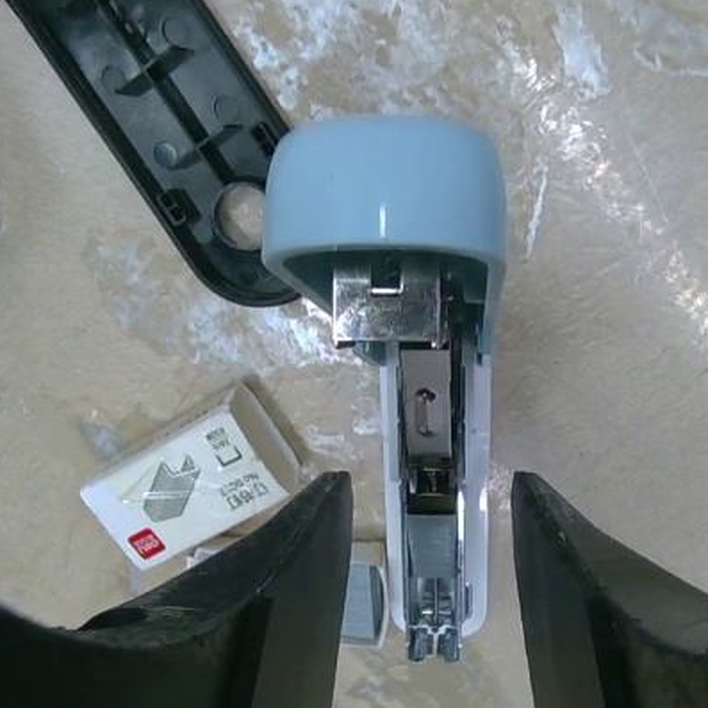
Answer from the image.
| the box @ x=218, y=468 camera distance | 19.0 cm. |
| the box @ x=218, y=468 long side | 5.6 cm. |
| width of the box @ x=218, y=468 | 3.3 cm. |
